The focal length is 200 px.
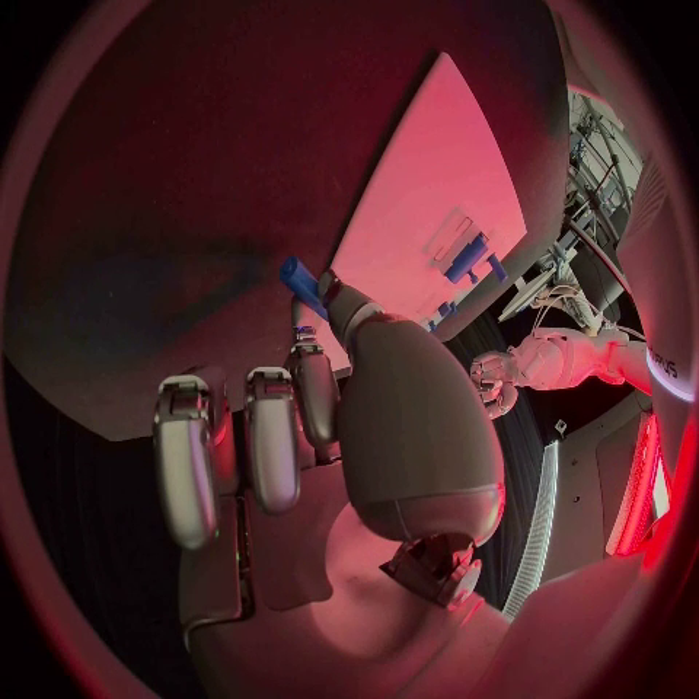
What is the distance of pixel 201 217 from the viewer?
3.46 inches

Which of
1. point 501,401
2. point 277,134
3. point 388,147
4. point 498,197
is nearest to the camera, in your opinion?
point 277,134

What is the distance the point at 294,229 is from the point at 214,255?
58 millimetres

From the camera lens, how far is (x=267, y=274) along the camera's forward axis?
0.481ft

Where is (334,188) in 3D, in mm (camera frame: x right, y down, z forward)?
(-6, -85, 114)

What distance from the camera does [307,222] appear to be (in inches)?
5.00

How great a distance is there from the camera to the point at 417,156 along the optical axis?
10.7cm

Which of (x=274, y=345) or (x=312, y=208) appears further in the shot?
(x=274, y=345)

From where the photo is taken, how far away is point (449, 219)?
17.1 centimetres

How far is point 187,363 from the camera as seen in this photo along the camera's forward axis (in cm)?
17.1

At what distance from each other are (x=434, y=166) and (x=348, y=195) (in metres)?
0.072

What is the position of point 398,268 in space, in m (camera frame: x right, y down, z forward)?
(0.061, -0.072, 0.209)

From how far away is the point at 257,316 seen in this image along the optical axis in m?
0.178

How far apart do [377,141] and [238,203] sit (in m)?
0.091

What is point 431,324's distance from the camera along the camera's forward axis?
40.5 cm

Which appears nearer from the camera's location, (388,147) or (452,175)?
(388,147)

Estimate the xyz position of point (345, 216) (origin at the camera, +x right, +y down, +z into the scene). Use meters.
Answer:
(0.002, -0.080, 0.135)

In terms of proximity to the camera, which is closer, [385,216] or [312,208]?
[312,208]

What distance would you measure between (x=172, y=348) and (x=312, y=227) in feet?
0.521

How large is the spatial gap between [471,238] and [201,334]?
11.56 inches

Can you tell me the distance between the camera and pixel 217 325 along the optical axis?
0.524 ft

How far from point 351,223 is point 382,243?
0.042 meters

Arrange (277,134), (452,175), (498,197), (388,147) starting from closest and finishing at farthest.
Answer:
(277,134) → (388,147) → (452,175) → (498,197)
